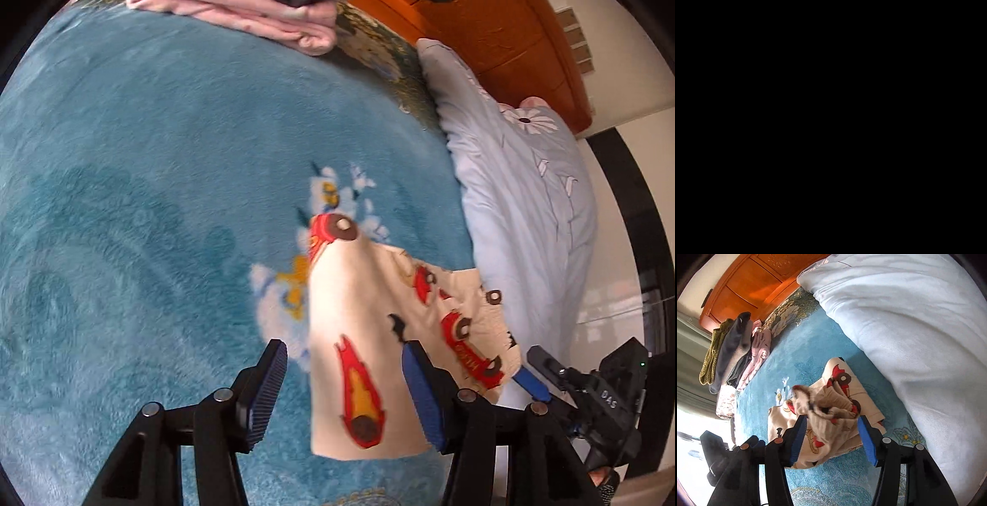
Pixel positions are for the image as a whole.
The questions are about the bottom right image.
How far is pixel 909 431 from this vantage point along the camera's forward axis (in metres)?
0.145

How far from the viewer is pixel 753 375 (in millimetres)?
468

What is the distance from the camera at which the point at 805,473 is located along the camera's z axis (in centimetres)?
20.5

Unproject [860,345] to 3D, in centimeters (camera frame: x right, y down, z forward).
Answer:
(5.2, -7.5, 20.2)

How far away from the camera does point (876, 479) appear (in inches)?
5.44

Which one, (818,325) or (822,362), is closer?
(822,362)

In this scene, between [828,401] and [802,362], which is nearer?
[828,401]

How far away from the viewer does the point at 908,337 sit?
131mm

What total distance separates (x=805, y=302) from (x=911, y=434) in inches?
24.54

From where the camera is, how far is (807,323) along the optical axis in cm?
36.6

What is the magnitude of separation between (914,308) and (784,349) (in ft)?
1.330

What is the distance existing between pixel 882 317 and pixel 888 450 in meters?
0.189

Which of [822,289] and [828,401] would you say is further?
[822,289]

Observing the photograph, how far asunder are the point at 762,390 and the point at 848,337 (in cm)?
35.7

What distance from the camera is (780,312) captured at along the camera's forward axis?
0.575 m

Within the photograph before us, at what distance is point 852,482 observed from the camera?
0.154 m

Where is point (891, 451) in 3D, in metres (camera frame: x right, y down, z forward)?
(0.038, 0.042, 0.061)
